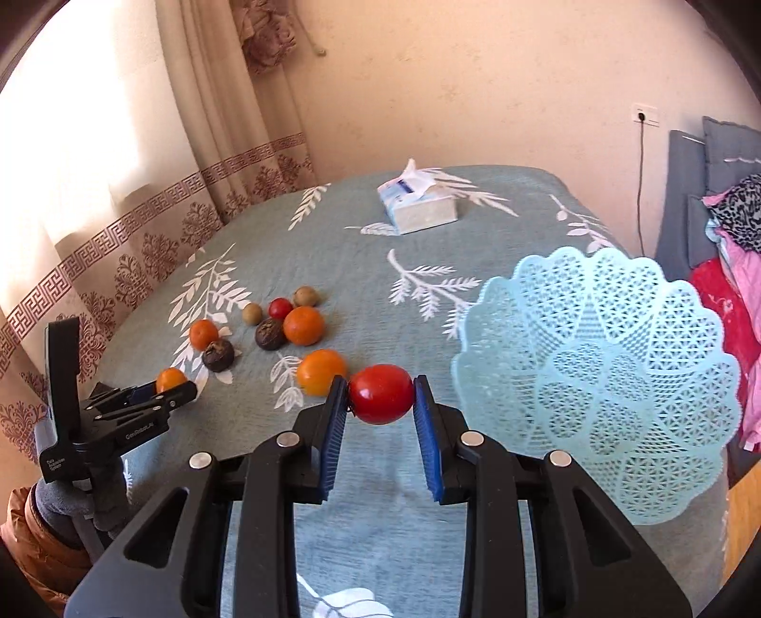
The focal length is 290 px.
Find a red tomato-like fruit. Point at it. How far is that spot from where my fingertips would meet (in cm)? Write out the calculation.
Where the fingertips would meet: at (379, 392), depth: about 12.9 cm
Red tomato-like fruit: at (381, 393), depth: about 11.0 cm
Ahead = object depth - fingertip depth = 11.0 - 12.9 = -1.9 cm
Right of the fingertips: about 0.1 cm
Down from the fingertips: about -0.5 cm
Distance = sqrt(ahead^2 + right^2 + down^2) = sqrt((-1.9)^2 + 0.1^2 + (-0.5)^2) = 2.0 cm
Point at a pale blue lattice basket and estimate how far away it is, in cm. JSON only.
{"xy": [598, 359], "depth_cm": 18.1}
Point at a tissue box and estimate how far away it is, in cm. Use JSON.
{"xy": [416, 202], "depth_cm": 38.1}
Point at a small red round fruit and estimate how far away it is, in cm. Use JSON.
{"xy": [278, 307], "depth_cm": 31.0}
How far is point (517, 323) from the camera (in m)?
0.21
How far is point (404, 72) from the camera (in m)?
0.84
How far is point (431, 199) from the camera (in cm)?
38.0
